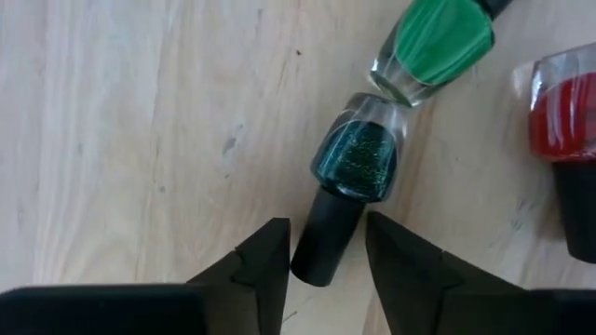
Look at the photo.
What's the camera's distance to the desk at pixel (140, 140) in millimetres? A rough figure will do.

106

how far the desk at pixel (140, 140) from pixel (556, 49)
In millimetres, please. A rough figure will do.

132

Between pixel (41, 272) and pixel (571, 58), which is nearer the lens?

pixel (571, 58)

